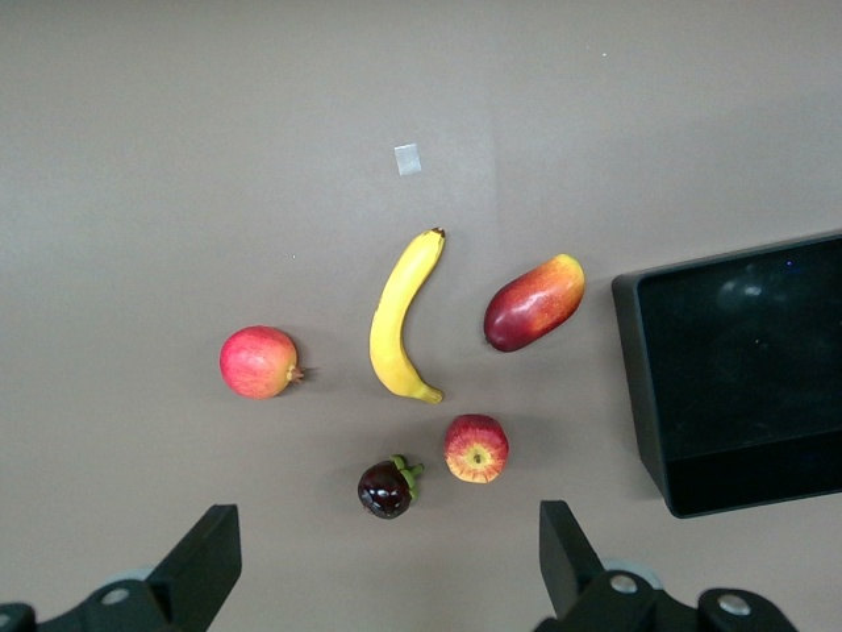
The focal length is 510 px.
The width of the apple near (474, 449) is 7cm.
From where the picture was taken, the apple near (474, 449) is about 52cm away.
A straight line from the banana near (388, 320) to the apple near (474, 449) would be 16cm long.
